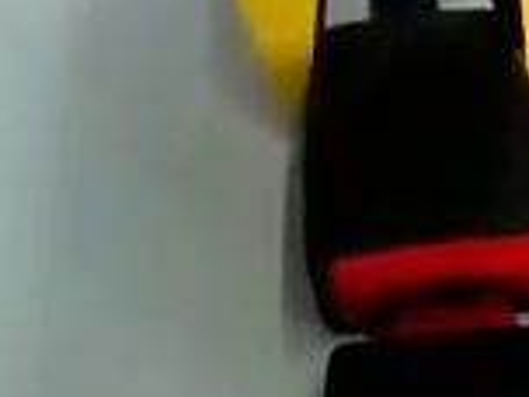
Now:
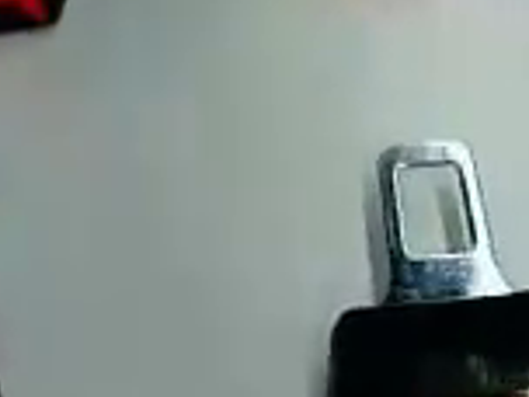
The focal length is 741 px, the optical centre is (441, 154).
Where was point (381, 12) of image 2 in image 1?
out of view
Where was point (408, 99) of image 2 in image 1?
out of view
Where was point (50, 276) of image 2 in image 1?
out of view
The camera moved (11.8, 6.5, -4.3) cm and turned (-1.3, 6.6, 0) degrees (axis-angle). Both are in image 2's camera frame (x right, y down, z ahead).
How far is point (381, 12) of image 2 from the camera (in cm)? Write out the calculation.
In image 1: out of view, so can't triangulate
Depth ≈ 20.8 cm
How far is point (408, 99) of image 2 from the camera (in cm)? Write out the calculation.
In image 1: out of view, so can't triangulate
Depth ≈ 19.0 cm
